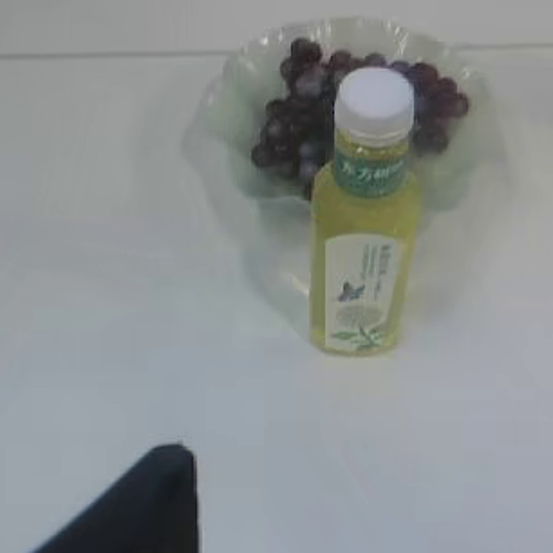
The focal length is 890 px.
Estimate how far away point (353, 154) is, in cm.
45.8
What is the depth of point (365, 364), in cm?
58.9
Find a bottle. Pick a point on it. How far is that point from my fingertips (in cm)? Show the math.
Where the fingertips would meet: at (397, 506), depth ≈ 12.0 cm
Bottle: at (365, 194), depth ≈ 47.8 cm
Forward = object depth − fingertip depth = 47.8 − 12.0 = 35.8 cm
Right of the fingertips ≈ -1.0 cm
Down from the fingertips ≈ -7.4 cm
Straight-line distance = √(forward² + right² + down²) = √(35.8² + (-1.0)² + (-7.4)²) = 36.6 cm
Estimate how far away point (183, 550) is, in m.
0.110
